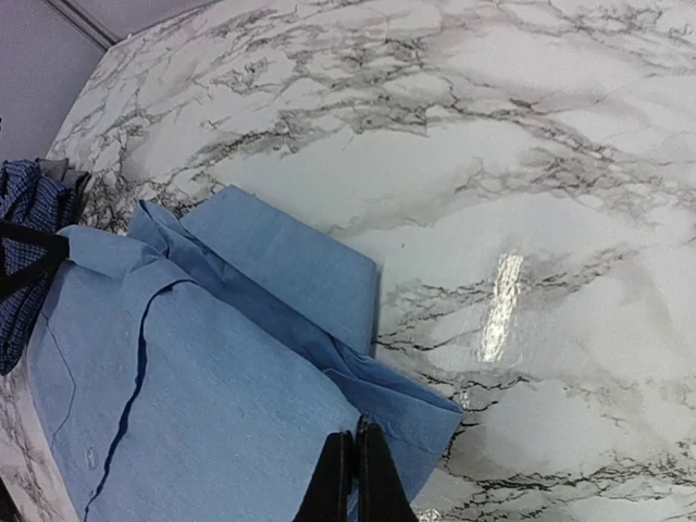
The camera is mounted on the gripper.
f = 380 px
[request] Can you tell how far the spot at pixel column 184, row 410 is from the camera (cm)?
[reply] 15.7 cm
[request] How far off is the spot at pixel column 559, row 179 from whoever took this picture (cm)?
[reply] 17.0 cm
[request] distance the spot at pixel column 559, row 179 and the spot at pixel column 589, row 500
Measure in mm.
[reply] 158 mm
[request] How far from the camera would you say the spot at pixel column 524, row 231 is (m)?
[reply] 0.170 m
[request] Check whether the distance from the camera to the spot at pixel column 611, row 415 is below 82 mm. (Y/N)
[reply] N
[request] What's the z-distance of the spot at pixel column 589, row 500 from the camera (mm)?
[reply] 117 mm
